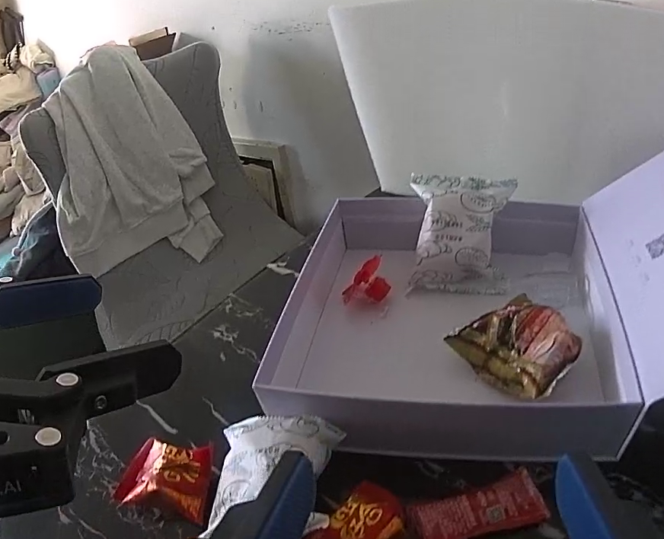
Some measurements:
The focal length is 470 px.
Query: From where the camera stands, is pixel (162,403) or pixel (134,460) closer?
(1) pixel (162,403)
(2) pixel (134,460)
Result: 2
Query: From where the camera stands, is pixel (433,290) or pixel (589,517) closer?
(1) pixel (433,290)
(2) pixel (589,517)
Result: 2
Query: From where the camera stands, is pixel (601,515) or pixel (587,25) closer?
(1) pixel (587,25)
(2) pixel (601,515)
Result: 2
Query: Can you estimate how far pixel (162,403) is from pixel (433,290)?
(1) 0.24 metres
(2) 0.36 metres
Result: 1
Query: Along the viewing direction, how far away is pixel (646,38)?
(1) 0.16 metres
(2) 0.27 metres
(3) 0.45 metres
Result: 2
